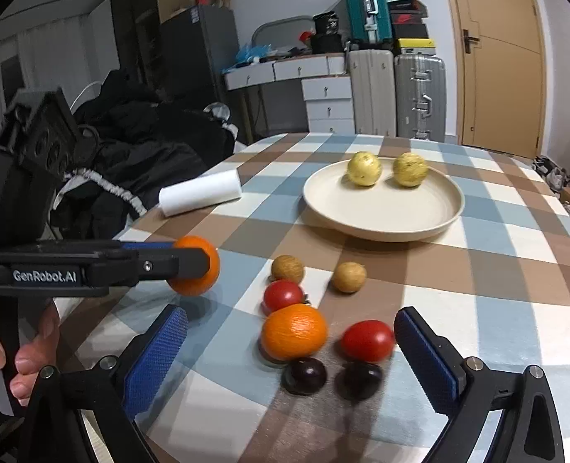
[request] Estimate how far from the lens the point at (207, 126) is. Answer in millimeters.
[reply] It's about 785 mm away.
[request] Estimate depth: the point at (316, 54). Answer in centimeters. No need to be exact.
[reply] Roughly 149 cm from the viewpoint.
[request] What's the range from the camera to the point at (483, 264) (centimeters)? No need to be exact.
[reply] That's 20 cm.
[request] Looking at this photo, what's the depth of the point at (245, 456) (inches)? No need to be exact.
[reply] 4 in or so.
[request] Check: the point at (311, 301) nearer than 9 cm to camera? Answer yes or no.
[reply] no
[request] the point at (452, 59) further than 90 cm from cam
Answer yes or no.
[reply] yes
